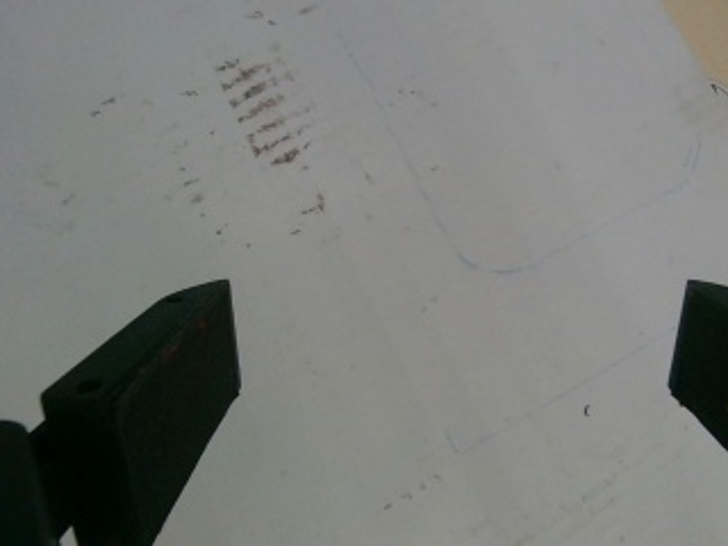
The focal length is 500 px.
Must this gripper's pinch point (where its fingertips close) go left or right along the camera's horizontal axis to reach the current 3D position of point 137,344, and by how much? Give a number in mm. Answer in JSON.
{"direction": "left", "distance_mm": 51}

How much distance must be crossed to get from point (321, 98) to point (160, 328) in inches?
9.55

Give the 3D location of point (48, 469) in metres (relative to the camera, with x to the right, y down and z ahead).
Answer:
(-0.039, 0.024, 0.064)

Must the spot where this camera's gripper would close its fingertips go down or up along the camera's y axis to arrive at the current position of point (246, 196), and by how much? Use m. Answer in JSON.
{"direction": "up", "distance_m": 0.049}

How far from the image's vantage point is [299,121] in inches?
11.48

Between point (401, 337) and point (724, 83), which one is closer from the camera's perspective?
point (401, 337)

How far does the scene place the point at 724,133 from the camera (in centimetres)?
29.7

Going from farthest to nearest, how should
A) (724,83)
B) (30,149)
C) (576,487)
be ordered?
1. (724,83)
2. (30,149)
3. (576,487)

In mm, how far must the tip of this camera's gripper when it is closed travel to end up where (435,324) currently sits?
167

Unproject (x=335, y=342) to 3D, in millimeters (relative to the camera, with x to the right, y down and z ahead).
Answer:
(-15, 38, 273)

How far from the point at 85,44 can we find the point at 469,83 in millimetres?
225

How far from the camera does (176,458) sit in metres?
0.077

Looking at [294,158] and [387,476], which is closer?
[387,476]

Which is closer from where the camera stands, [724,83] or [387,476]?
[387,476]

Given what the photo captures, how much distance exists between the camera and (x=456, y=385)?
0.270 meters

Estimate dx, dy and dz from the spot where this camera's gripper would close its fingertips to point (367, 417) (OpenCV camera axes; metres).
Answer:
(-0.016, 0.071, 0.155)

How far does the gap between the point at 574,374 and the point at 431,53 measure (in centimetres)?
21.0

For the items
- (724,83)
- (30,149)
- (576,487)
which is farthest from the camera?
(724,83)

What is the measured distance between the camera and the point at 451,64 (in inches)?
11.79

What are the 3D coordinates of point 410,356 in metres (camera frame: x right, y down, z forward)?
(0.026, 0.046, 0.272)

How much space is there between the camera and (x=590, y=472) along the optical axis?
0.263 m

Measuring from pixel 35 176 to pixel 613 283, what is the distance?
33.2cm

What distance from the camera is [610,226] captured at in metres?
0.286

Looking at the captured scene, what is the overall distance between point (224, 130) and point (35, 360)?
0.515 ft

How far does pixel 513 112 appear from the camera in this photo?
29.5 centimetres

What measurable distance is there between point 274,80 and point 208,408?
25.0 cm

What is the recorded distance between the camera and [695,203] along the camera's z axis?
289mm
